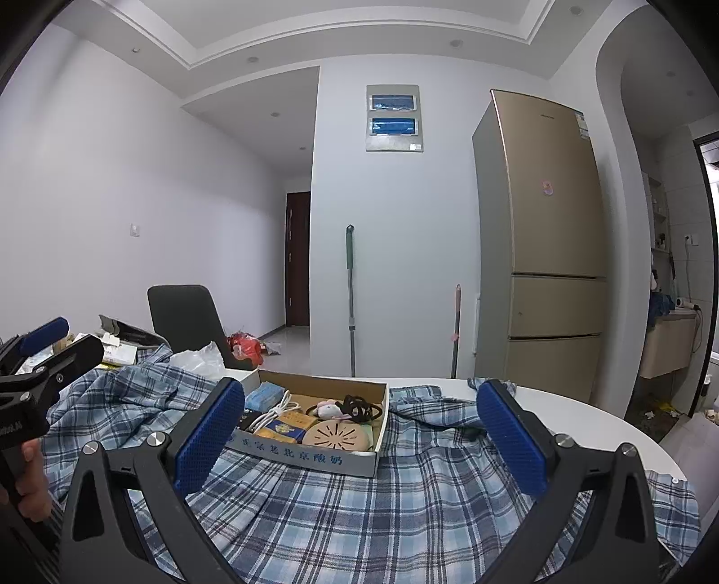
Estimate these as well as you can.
measured depth of the white table at pixel (571, 418):
32.8 cm
camera range to the point at (182, 191):
189.3 cm
closest to lens, the point at (491, 155) or the point at (401, 65):
the point at (491, 155)
range to the point at (227, 496):
20.7 cm
the point at (343, 529) depth estimate:
18.6 cm
